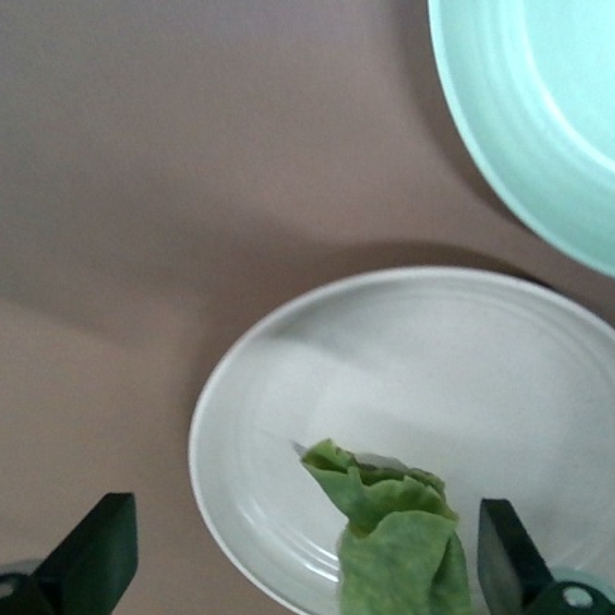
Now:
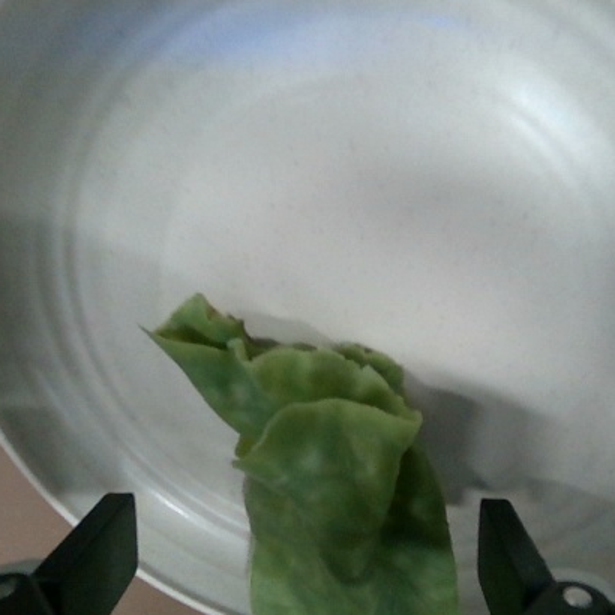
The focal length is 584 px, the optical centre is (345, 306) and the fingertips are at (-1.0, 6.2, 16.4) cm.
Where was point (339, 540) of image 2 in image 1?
[410, 582]
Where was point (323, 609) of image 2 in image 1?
out of view
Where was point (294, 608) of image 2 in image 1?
out of view
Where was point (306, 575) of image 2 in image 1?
[379, 599]
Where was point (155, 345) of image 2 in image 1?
[300, 466]
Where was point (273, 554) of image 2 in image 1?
[356, 586]
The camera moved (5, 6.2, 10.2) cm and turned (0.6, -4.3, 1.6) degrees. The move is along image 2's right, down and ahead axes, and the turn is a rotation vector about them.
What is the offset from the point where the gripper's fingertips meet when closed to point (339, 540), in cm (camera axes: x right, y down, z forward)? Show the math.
Match in image 1: (410, 582)
Lens distortion: small
Without the rotation = (410, 582) rotated by (-0.6, 4.3, -1.6) degrees = (463, 590)
Parallax in x = 463 - 339 = 124 px
Pixels from centre = 463 - 345 = 118 px
Depth = (focal length * move right - pixels from centre * move ahead) / parallax = (584 * 5 - 118 * 10.2) / 124 = (2920 - 1203.6) / 124 = 1716.4 / 124 = 13.8 cm
Right of the camera = (x - centre x) * depth / focal length = (339 - 345) * 13.8 / 584 = -0.1 cm
Down from the camera = (y - centre y) * depth / focal length = (540 - 306) * 13.8 / 584 = 5.5 cm
From the fingertips = (right, down, depth) - fingertips = (-0.1, 5.5, 13.8) - (-1.0, 6.2, 16.4) = (0.9, -0.7, -2.6) cm
Between the fingers? yes
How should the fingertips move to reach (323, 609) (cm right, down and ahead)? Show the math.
Match in image 1: out of view, so can't triangulate
Depth by eye ~ 14.7 cm
Right of the camera = (x - centre x) * depth / focal length = (323 - 345) * 14.7 / 584 = -0.6 cm
Down from the camera = (y - centre y) * depth / focal length = (609 - 306) * 14.7 / 584 = 7.6 cm
From the fingertips = (right, down, depth) - fingertips = (-0.6, 7.6, 14.7) - (-1.0, 6.2, 16.4) = (0.4, 1.4, -1.7) cm
Between the fingers? maybe
